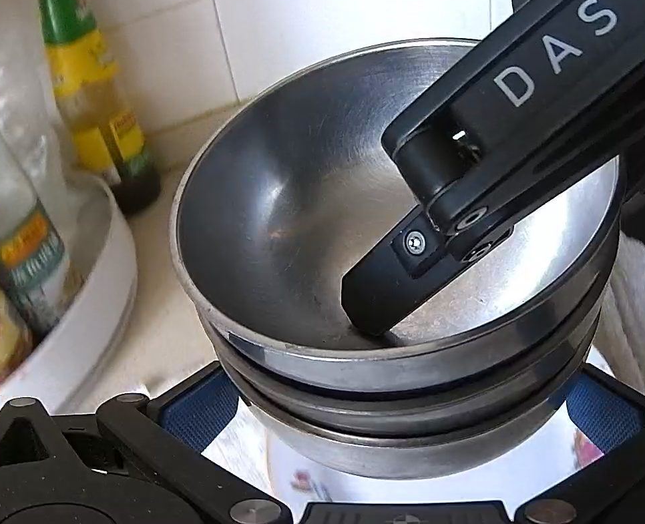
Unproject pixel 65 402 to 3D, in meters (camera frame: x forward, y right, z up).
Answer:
(0.326, -0.194, -0.103)

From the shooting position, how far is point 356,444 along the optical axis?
0.099 metres

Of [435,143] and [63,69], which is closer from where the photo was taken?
[435,143]

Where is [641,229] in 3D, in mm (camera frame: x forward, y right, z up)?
(330, 246, 25)

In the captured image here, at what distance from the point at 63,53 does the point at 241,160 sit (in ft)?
1.139

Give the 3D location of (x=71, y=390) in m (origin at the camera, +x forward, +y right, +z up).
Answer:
(0.332, -0.190, -0.094)

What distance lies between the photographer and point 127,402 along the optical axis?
0.317ft

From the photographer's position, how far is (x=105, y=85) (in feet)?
1.346

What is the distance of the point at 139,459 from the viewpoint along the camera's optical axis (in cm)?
7.8

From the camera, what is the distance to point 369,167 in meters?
0.158

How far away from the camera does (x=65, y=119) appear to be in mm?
419

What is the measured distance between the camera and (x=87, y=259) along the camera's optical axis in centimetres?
38.9

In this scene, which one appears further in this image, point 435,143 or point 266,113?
point 266,113

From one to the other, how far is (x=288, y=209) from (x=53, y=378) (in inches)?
10.37

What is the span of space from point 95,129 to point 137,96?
9.4 cm

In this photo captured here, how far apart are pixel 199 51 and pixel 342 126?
0.403 m

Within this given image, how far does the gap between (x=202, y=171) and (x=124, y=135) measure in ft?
1.187

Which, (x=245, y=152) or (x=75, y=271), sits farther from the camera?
(x=75, y=271)

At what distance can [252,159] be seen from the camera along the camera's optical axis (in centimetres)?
14.9

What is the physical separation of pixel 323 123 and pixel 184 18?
15.66 inches

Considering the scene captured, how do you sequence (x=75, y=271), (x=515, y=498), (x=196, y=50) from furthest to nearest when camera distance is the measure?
(x=196, y=50) → (x=75, y=271) → (x=515, y=498)

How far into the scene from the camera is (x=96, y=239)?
40.1cm

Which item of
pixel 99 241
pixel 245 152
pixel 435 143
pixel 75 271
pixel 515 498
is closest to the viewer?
pixel 435 143
